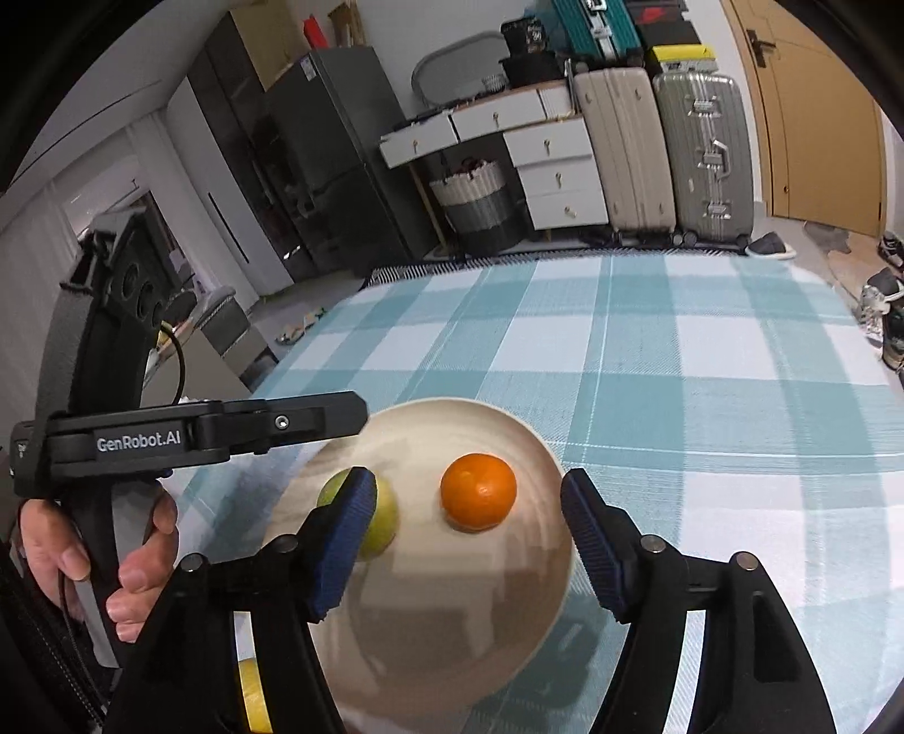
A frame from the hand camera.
Before the grasp: does the orange fit within a 9.4 centimetres grip aperture?
Options: Yes | No
Answer:
Yes
I need to know which of the cream plate and the yellow-green fruit at 384,523 is farther from the camera.
Options: the cream plate | the yellow-green fruit
Answer:
the yellow-green fruit
How far apart are the orange at 478,488 and the yellow-green fruit at 384,523 in real space, point to point?
Options: 5.6 centimetres | 3.9 centimetres
Answer:
5.6 centimetres
